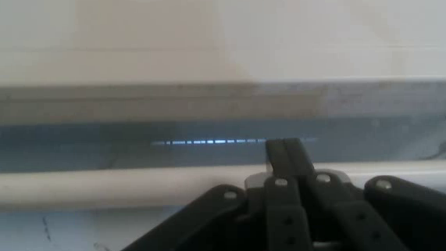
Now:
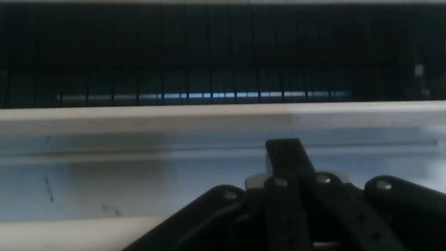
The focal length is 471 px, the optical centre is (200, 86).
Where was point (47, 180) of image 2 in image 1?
[44, 221]
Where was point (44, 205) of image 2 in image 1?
[42, 244]
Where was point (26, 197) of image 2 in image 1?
[26, 236]
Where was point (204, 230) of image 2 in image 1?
on the gripper
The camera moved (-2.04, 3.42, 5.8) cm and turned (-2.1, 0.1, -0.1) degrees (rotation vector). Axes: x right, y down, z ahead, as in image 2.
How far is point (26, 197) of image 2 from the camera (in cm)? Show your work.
In image 1: (26, 236)
Lens distortion: small
With the camera's turn undone = (26, 236) rotated by (2.1, -0.1, 0.1) degrees = (27, 217)
Parallax in y = 217 − 197 = 20 px
Pixels from centre = 217 − 86 = 131 px
Depth = (focal length × move down − pixels from centre × move ahead) ÷ parallax = (471 × 3.42 − 131 × 5.8) ÷ 20 = (1610.82 − 759.8) ÷ 20 = 851.02 ÷ 20 = 42.6 cm
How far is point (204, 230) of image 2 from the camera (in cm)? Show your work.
In image 1: it moves with the camera, so can't triangulate
Estimated depth ≈ 11.8 cm
